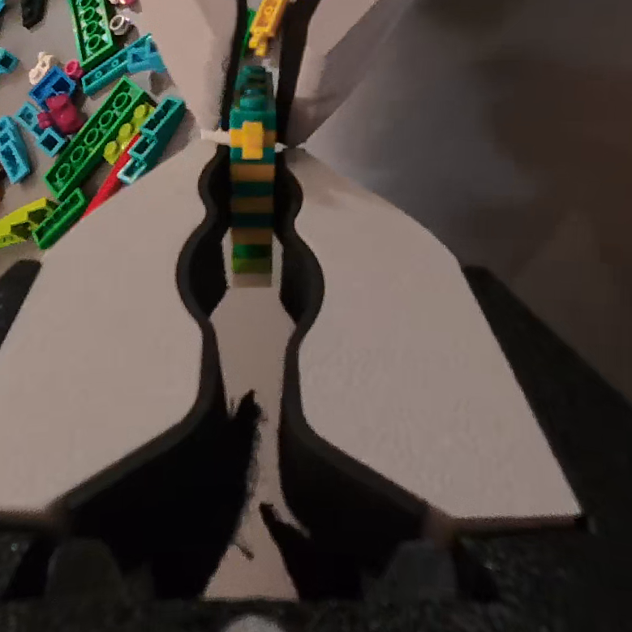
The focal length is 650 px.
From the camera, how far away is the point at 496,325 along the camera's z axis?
89 millimetres

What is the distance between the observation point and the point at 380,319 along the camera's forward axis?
8.9 cm

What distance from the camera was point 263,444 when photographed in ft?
0.548

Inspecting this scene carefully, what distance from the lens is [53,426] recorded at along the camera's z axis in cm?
7.2

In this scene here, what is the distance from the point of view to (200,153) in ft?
0.380
